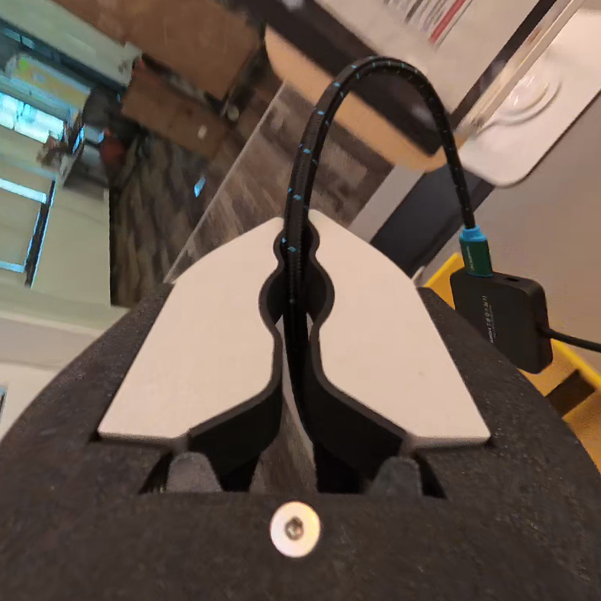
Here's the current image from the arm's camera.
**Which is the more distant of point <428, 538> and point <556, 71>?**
point <556, 71>

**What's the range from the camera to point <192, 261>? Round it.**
2.97 meters

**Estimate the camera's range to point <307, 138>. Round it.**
0.11 meters

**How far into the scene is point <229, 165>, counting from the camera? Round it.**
2.94 meters

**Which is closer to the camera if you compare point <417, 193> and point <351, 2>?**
point <351, 2>

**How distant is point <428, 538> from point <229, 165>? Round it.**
3.14 meters

